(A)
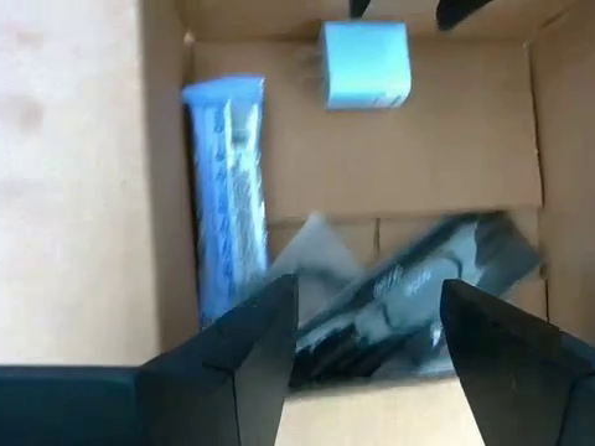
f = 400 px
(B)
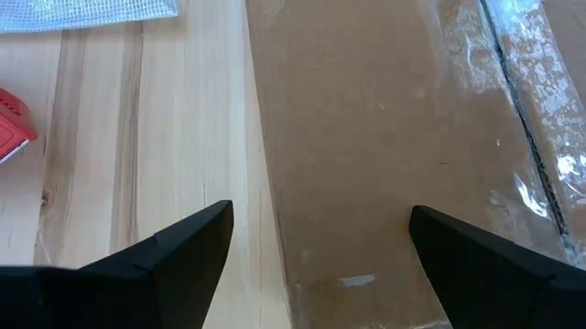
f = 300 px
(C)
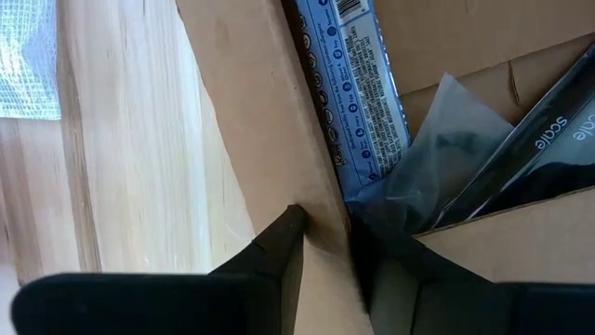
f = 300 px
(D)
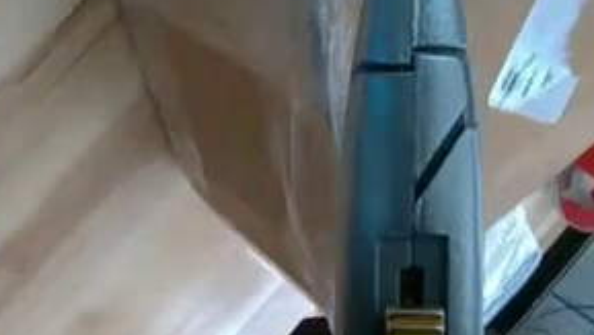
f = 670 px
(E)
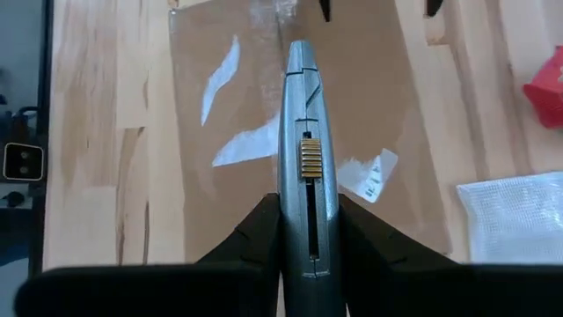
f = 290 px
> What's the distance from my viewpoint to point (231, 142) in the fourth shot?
19.2 cm.
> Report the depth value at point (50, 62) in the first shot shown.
It's 14.9 cm away.
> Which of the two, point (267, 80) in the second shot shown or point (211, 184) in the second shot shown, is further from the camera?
Farther: point (211, 184) in the second shot shown
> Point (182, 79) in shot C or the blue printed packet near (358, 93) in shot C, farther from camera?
Point (182, 79) in shot C is further.
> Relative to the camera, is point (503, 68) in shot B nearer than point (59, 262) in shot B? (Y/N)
Y
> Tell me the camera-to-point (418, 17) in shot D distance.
Somewhere near 8.1 cm.
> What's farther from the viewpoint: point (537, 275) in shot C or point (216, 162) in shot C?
That would be point (216, 162) in shot C.
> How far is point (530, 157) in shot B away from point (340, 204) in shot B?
Roughly 7.9 cm in a straight line.
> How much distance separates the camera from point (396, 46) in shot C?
The depth is 14.6 cm.
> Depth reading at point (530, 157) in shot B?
It's about 11.6 cm away.
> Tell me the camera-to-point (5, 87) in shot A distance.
It's roughly 14.7 cm from the lens.
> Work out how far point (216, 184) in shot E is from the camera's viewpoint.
About 24.8 cm from the camera.
